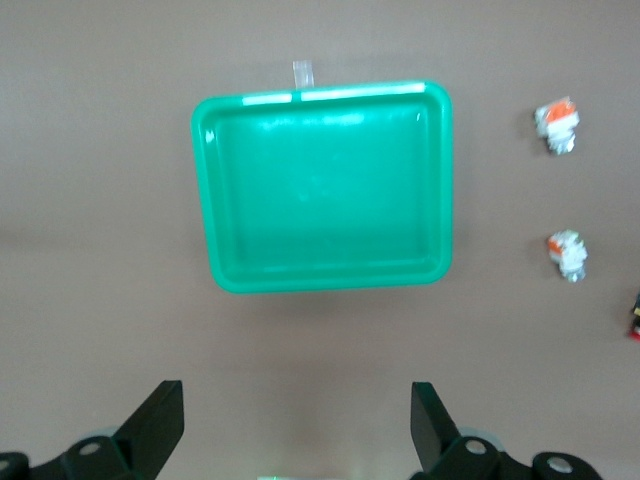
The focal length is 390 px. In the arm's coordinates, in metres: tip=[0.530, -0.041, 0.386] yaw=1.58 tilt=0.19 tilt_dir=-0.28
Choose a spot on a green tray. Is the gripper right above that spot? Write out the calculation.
Green tray: pixel (325, 182)
Going straight down, the gripper lands at: (330, 213)
Offset right in the image ~ -0.007 m
Offset up in the image ~ 0.044 m
Image right, in the arm's axes = (cos(yaw), sin(yaw)) = (cos(1.58), sin(1.58)) = (-0.009, 1.000)
Image up, in the arm's axes = (-sin(yaw), cos(yaw)) = (-1.000, -0.009)
Move = offset right * image right + offset up * image up = -0.007 * (-0.009, 1.000) + 0.044 * (-1.000, -0.009) = (-0.044, -0.007) m
Goal = tip + move = (0.530, -0.041) + (-0.044, -0.007) = (0.486, -0.048) m
Length of the move = sqrt((-0.044)**2 + (-0.007)**2) = 0.045 m
Lined up (within 0.02 m)? 0.045 >= 0.02, so no
